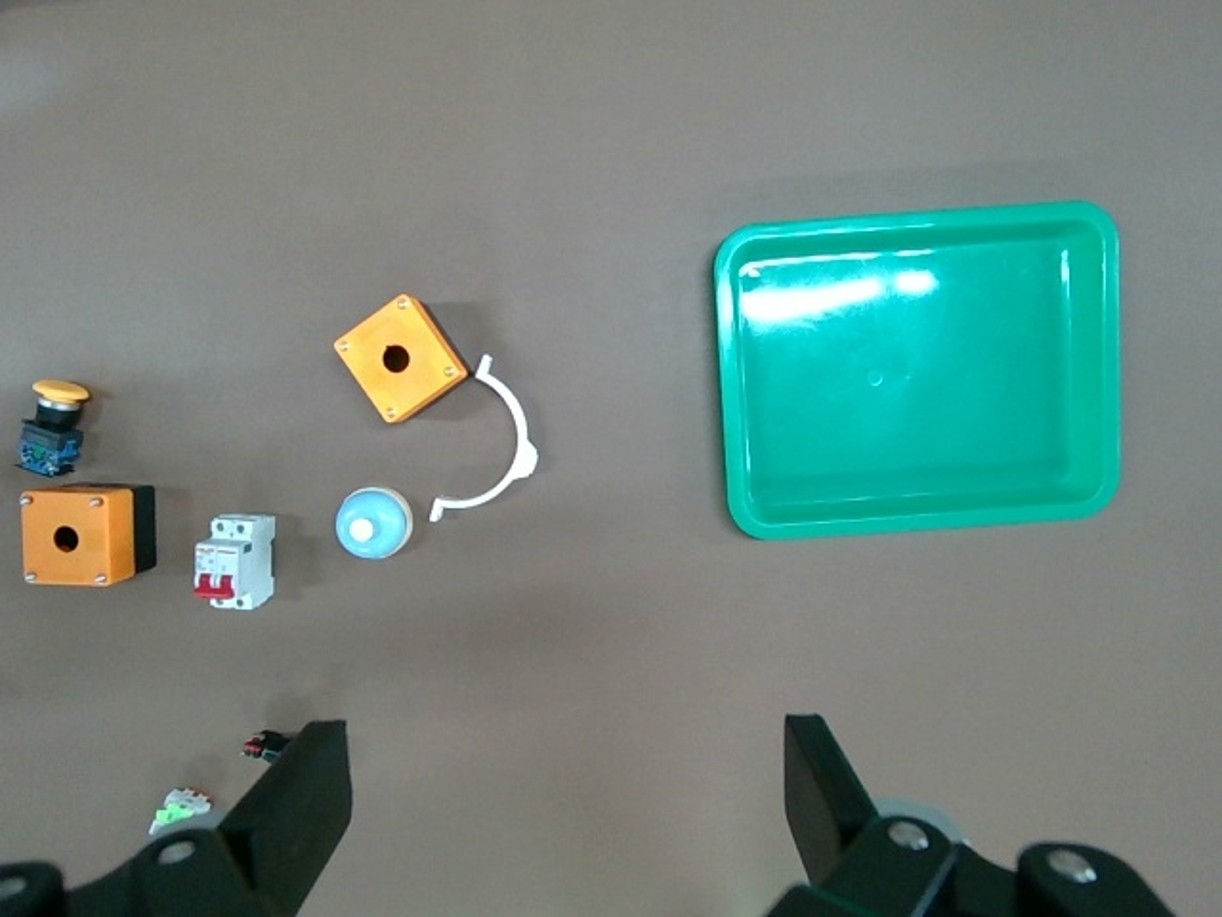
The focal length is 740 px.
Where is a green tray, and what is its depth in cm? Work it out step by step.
Location: (917, 369)
Endpoints: (720, 384), (1120, 357)
Size in pixels = √((1120 − 720)² + (384 − 357)²) = 401 px
Physical size ≈ 33.6 cm
Depth = focal length × physical size / size in pixels = 740 × 33.6 / 401 = 62.0 cm
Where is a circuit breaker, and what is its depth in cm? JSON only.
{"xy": [235, 562], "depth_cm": 60.2}
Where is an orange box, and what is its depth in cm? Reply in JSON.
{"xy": [79, 535], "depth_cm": 60.2}
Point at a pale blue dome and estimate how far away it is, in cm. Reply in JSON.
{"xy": [369, 524], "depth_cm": 62.1}
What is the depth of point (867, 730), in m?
0.674
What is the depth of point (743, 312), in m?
0.638
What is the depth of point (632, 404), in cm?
64.8
